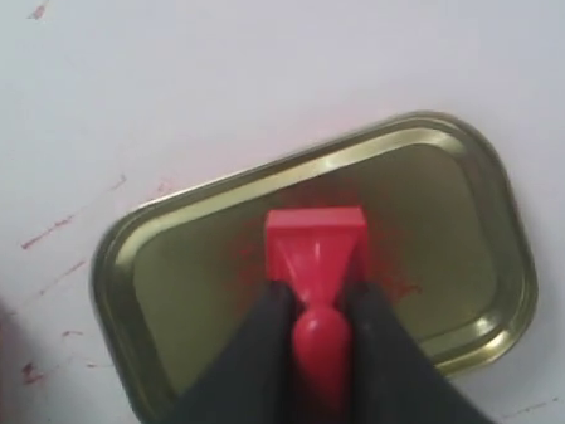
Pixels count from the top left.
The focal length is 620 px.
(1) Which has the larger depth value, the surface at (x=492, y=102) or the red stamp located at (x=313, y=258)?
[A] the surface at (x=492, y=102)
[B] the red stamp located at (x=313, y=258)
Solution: A
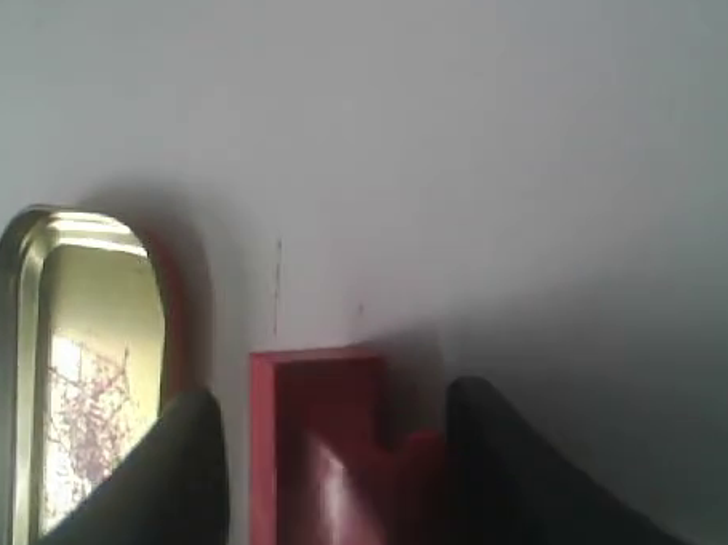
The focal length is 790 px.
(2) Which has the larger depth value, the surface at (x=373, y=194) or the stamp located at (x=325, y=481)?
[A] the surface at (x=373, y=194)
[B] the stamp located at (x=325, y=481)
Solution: A
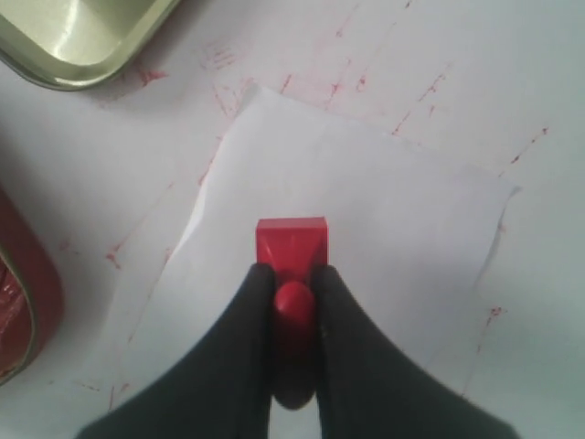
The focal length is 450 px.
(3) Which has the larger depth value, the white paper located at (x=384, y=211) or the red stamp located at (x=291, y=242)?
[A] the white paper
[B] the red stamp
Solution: A
